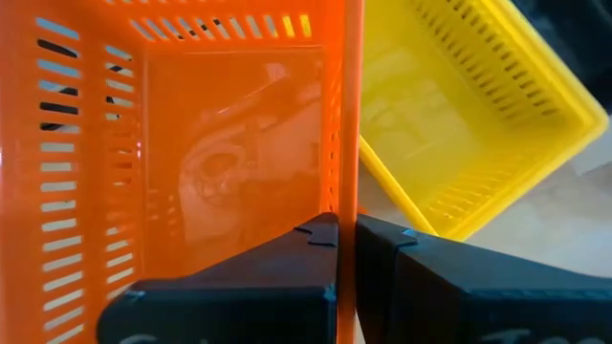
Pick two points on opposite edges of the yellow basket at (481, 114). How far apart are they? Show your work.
Real size ≈ 12.1 cm
Edges: (363, 161), (533, 30)
Size in pixels = sqrt((533 - 363)^2 + (161 - 30)^2) = 215 px
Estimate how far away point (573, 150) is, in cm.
16.7
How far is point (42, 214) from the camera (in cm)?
14.0
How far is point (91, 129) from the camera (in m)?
0.162
